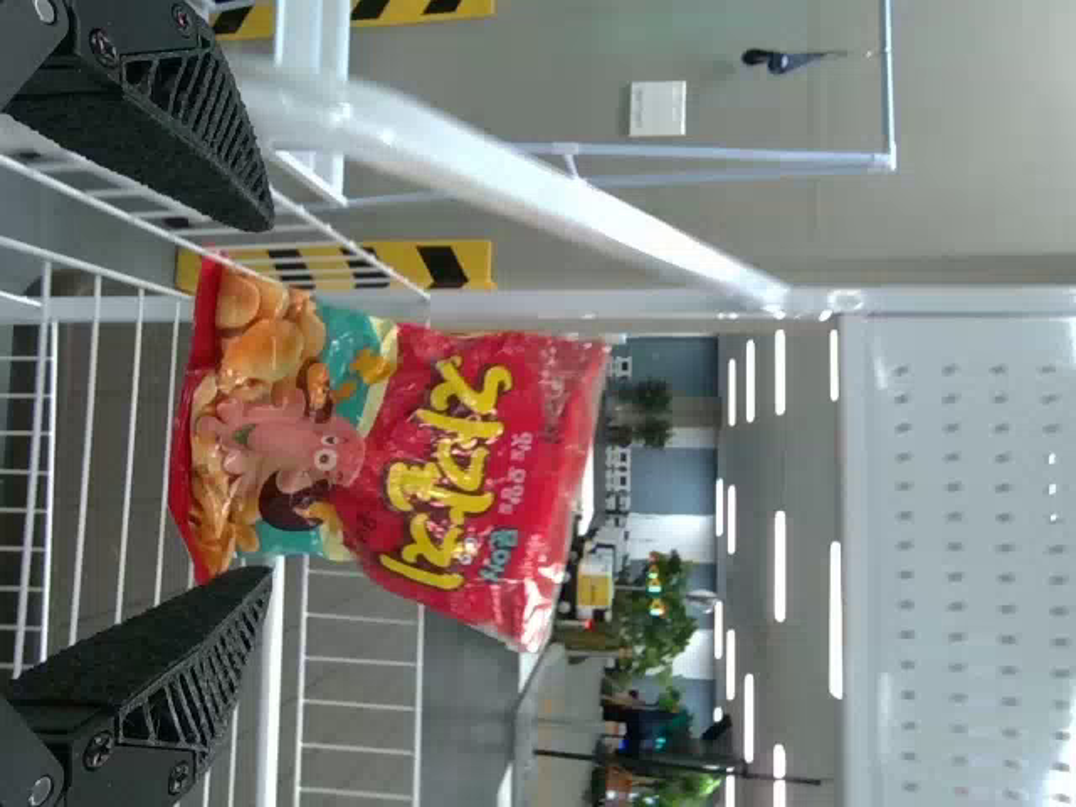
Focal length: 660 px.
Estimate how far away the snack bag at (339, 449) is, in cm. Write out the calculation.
Real size ≈ 20.3 cm
Edges: (176, 415), (571, 498)
Apparent size = sqrt((571 - 176)^2 + (498 - 415)^2) = 404 px
Depth = focal length * real size / apparent size = 660 * 20.3 / 404 = 33.2 cm
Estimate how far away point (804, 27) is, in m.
1.38
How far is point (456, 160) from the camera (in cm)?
18.8
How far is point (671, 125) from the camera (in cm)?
141.2
